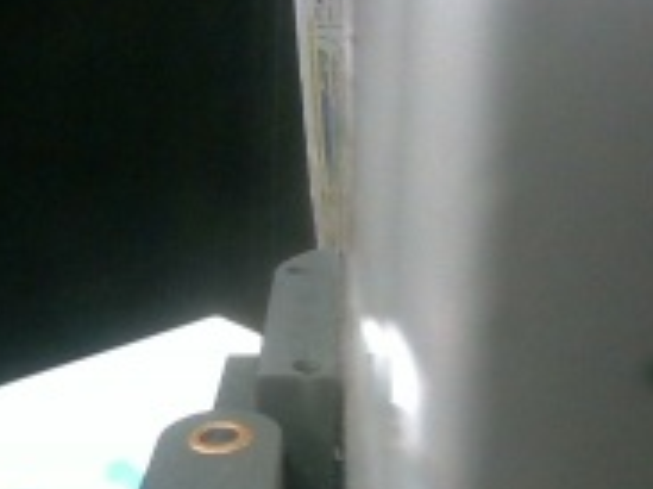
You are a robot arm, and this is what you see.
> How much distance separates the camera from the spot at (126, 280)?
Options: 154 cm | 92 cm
154 cm
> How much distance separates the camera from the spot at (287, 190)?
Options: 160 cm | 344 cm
160 cm
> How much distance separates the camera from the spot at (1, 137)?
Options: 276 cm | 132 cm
132 cm
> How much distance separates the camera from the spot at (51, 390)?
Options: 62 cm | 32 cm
62 cm
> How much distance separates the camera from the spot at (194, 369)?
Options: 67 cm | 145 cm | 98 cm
67 cm
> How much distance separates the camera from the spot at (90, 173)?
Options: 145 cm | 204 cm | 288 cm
145 cm
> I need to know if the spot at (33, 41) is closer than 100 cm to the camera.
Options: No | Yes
No
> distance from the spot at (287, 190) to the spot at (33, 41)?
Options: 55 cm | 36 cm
55 cm
